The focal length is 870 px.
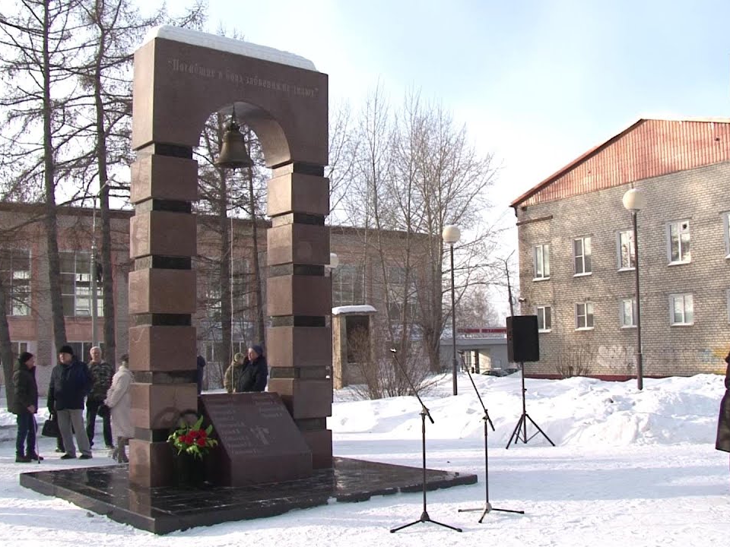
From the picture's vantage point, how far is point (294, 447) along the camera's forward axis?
1031 centimetres

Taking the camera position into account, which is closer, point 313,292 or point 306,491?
point 306,491

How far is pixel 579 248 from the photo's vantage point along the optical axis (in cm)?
3711

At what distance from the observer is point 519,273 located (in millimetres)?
39520

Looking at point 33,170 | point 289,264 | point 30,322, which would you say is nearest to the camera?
point 289,264

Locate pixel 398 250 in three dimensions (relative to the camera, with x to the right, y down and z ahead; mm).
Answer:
(1500, -1030, 38801)

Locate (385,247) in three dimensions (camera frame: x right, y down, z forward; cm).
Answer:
(89, -117, 3889)

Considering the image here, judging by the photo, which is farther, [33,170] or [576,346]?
[576,346]

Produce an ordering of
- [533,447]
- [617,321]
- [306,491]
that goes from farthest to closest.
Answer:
[617,321]
[533,447]
[306,491]

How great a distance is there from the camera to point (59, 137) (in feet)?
73.0

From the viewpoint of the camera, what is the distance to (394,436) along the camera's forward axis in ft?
53.7

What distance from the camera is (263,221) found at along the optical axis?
34831 millimetres

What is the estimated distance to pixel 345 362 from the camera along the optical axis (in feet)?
89.9

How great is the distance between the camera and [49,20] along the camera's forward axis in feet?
72.8

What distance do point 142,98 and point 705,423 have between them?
35.5 feet

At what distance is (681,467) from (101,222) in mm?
17716

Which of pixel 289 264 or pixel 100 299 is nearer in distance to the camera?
pixel 289 264

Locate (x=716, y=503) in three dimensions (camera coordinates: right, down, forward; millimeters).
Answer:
(3463, 2265, 8642)

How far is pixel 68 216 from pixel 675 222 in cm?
2638

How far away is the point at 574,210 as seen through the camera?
37041mm

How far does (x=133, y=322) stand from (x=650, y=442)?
860 cm

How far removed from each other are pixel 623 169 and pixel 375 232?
35.8ft

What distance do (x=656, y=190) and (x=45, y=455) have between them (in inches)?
1030
